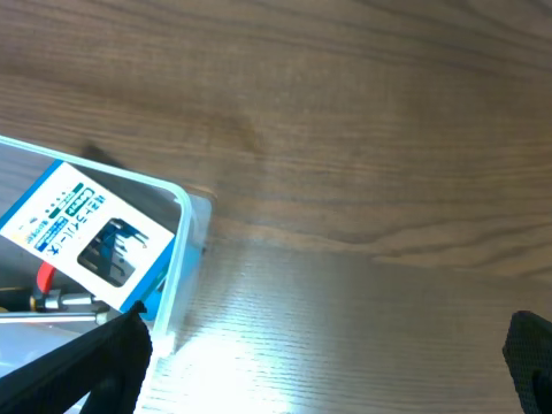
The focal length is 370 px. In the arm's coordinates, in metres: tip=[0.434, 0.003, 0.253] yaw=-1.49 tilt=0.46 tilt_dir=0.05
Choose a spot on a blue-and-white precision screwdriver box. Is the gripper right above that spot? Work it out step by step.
Blue-and-white precision screwdriver box: pixel (155, 217)
Going straight down, the gripper lands at: (320, 251)
Offset right in the image ≈ -0.159 m
Offset up in the image ≈ 0.030 m
Image right, in the arm's axes = (cos(yaw), sin(yaw)) = (cos(-1.49), sin(-1.49)) = (0.081, -0.997)
Image up, in the arm's axes = (-sin(yaw), cos(yaw)) = (0.997, 0.081)
Move = offset right × image right + offset up × image up = -0.159 × (0.081, -0.997) + 0.030 × (0.997, 0.081) = (0.017, 0.161) m
New position = tip + move = (0.434, 0.003) + (0.017, 0.161) = (0.451, 0.164) m
Length of the move = √(0.017² + 0.161²) = 0.162 m
Lined up (within 0.02 m)? 0.162 ≥ 0.02, so no
